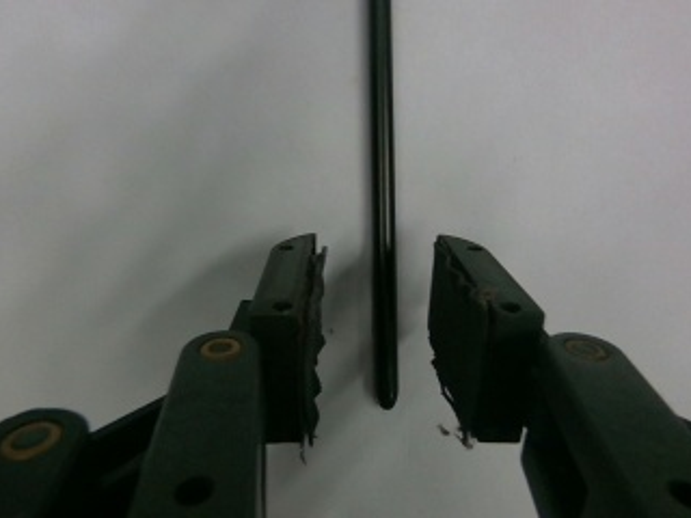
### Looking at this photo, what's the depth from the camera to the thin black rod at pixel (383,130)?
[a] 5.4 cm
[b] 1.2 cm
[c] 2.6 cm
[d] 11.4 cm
[d] 11.4 cm

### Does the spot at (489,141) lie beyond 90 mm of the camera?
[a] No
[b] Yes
[b] Yes

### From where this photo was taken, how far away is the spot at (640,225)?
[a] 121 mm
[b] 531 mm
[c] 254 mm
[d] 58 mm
[a] 121 mm

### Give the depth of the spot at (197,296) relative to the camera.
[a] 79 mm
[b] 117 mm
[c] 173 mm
[b] 117 mm

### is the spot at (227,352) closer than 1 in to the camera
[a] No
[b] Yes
[a] No

